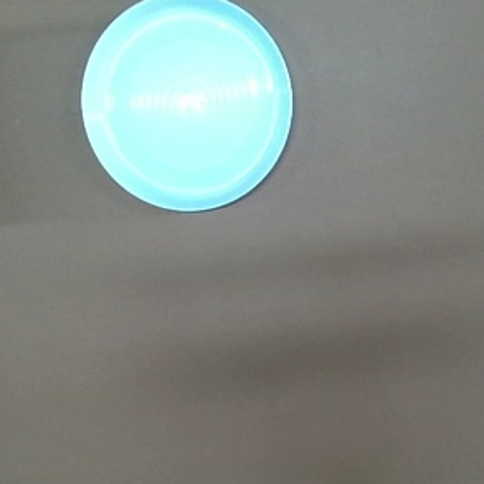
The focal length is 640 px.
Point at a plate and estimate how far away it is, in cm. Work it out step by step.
Location: (185, 98)
Edge pixels: (81, 101), (291, 101)
Size in pixels = 291 - 81 = 210 px
Physical size ≈ 18.7 cm
Distance from the camera = focal length × physical size / size in pixels = 640 × 18.7 / 210 = 57.0 cm
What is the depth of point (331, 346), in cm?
62.3
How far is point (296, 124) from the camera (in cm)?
57.9
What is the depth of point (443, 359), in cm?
62.2
